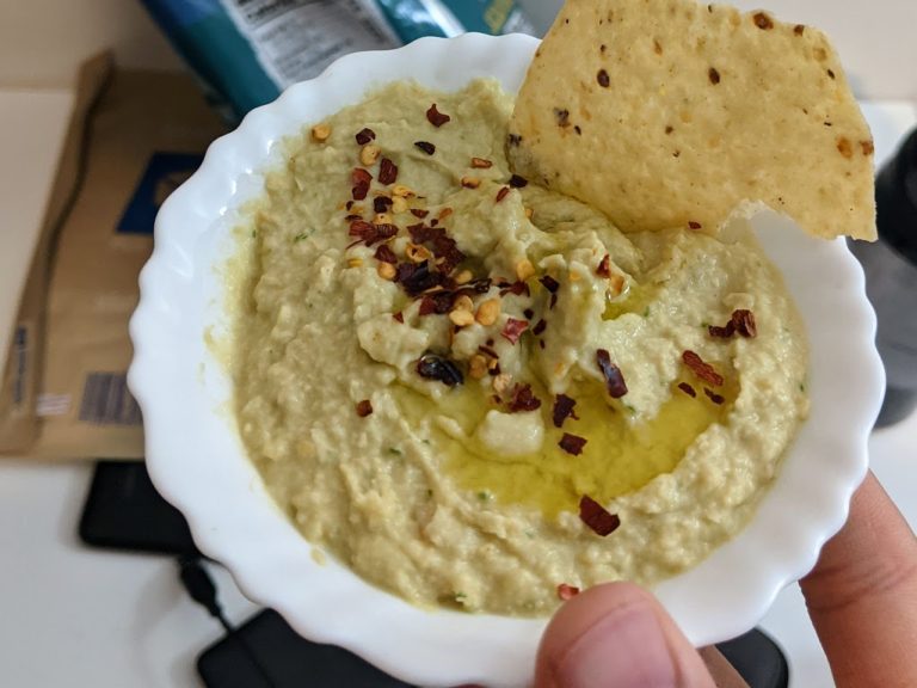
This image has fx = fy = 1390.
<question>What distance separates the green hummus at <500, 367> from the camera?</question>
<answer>21.9 cm</answer>
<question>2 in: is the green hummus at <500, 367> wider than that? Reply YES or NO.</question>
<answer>YES</answer>
